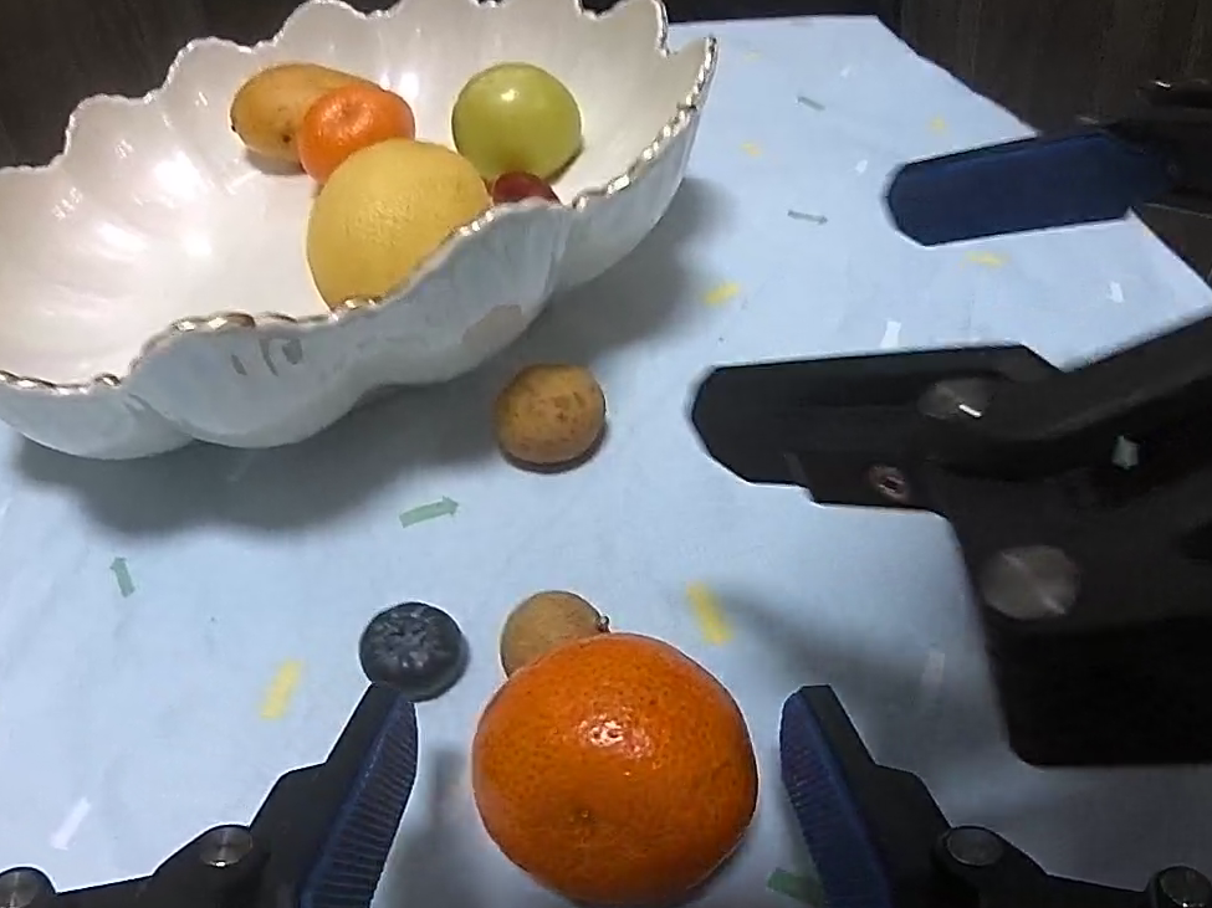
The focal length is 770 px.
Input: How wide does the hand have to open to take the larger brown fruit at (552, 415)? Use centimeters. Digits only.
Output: 2.7
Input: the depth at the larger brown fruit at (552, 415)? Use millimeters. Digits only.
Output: 177
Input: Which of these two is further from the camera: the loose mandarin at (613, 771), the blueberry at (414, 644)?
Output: blueberry
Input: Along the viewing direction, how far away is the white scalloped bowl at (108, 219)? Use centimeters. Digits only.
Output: 25.9
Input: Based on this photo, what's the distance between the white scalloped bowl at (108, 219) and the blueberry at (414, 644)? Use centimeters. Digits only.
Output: 25.2
